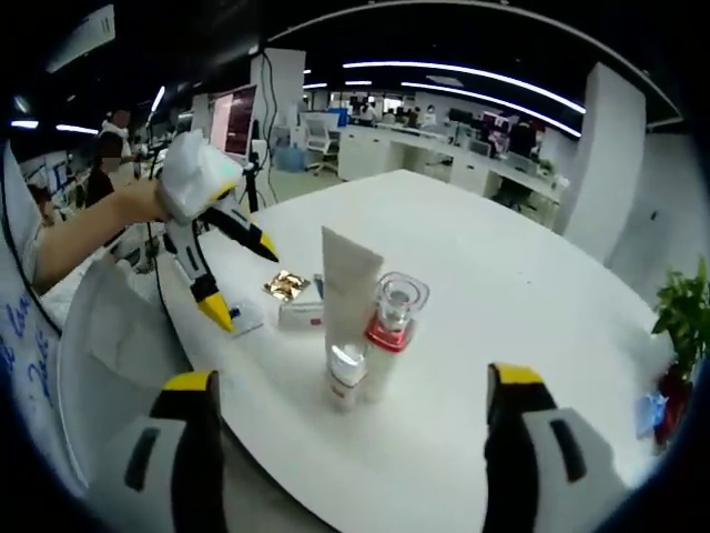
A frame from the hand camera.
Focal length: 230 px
<question>Depth of the laptop at (227,121) minus depth of the tube at (350,282)?</question>
<answer>37.6 cm</answer>
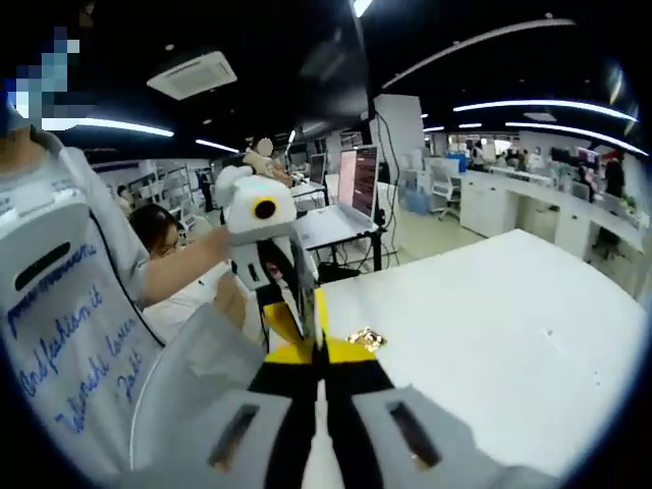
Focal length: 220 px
<question>Depth of pixel (386,193) minus depth of the shared white table at (490,326)?</question>
<answer>167.4 cm</answer>
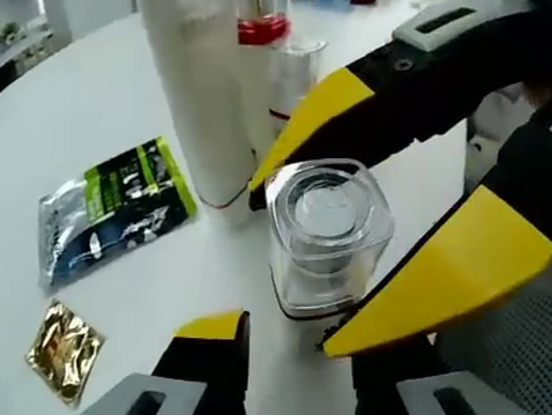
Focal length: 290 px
<question>Depth of pixel (343,87) minus depth of pixel (512,266)?</question>
<answer>4.0 cm</answer>
